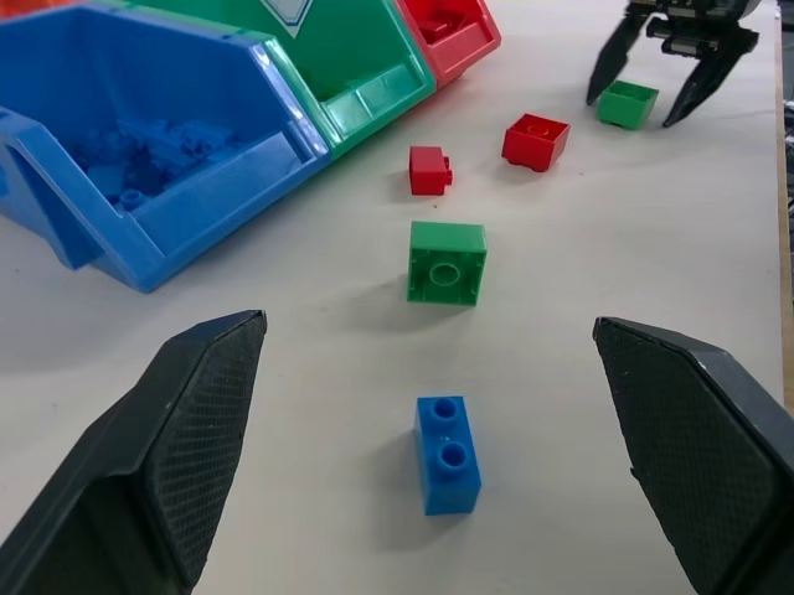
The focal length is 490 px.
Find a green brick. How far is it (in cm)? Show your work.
Pixel: (448, 251)
Endpoints: (445, 302), (450, 223)
Size in the image = sqrt((450 - 445)^2 + (302 - 223)^2) = 79 px
Physical size ≈ 3.6 cm
Depth = focal length * physical size / size in the image = 490 * 3.6 / 79 = 22.3 cm
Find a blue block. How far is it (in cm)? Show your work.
Pixel: (442, 433)
Endpoints: (439, 398), (455, 512)
Size in the image = sqrt((455 - 439)^2 + (512 - 398)^2) = 115 px
Physical size ≈ 3.5 cm
Depth = focal length * physical size / size in the image = 490 * 3.5 / 115 = 14.9 cm
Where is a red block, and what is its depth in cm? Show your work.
Pixel: (536, 139)
Endpoints: (505, 135), (562, 149)
Size in the image = sqrt((562 - 505)^2 + (149 - 135)^2) = 59 px
Physical size ≈ 3.6 cm
Depth = focal length * physical size / size in the image = 490 * 3.6 / 59 = 29.9 cm
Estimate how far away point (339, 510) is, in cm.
15.3
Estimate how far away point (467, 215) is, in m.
0.272
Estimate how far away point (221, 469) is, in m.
0.075
